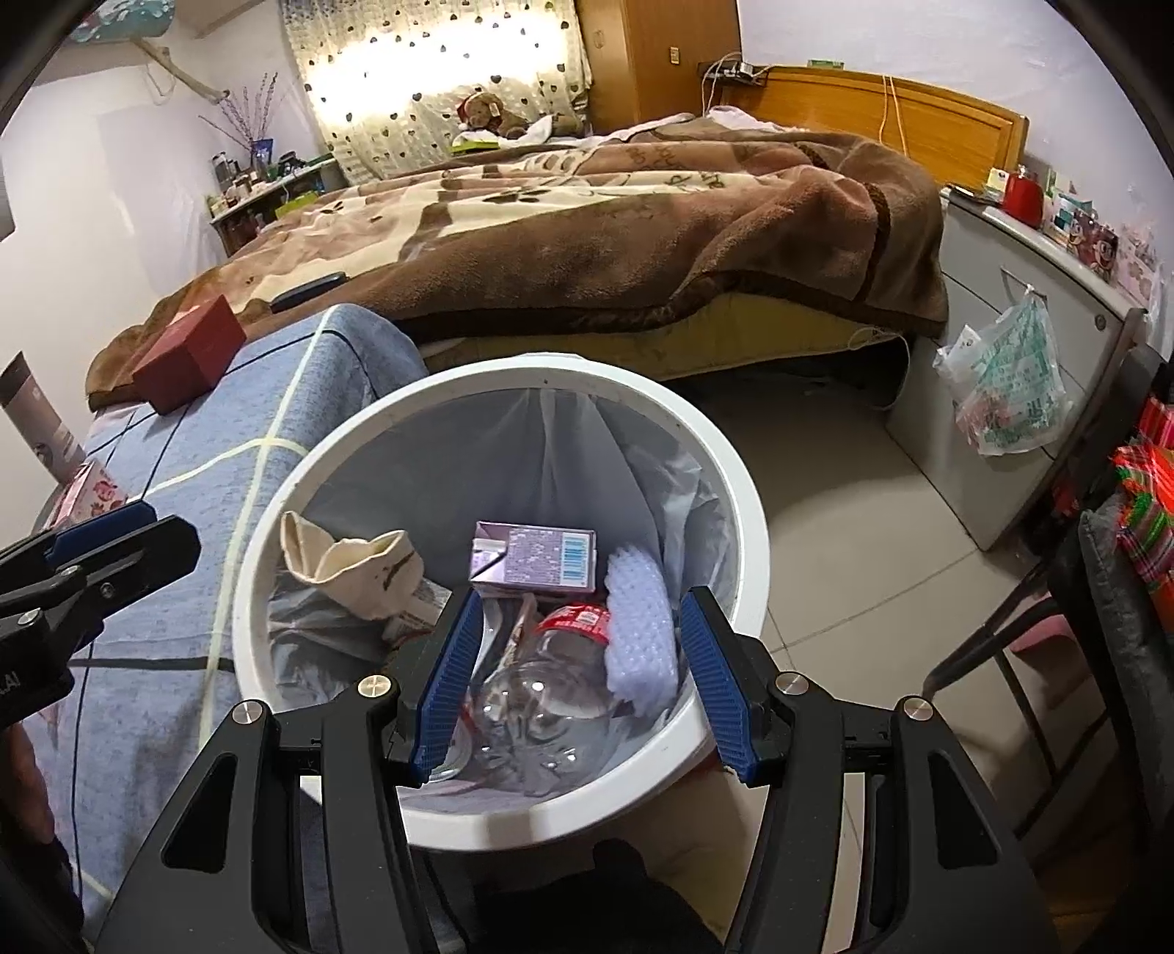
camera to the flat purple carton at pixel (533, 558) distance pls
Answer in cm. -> 25.4 centimetres
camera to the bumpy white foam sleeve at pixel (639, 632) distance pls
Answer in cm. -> 20.6 centimetres
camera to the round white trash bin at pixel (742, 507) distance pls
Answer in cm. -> 16.8 centimetres
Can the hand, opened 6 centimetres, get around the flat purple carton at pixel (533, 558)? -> yes
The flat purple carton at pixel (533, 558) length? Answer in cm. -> 7.2 centimetres
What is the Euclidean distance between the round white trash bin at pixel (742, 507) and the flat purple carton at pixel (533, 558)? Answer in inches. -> 5.0 inches
